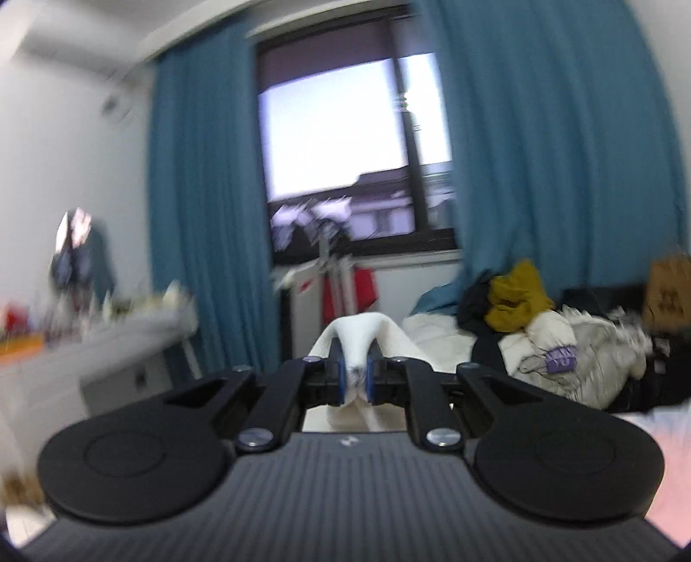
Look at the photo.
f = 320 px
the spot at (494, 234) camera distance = 1.32 metres
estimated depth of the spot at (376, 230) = 1.72 metres
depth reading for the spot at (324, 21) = 1.58 metres
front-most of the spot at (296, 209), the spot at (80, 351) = the spot at (80, 351)
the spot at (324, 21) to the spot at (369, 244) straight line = 1.47 metres
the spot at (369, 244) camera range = 1.62 metres
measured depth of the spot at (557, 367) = 0.65 metres
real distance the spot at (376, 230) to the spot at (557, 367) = 1.22 metres
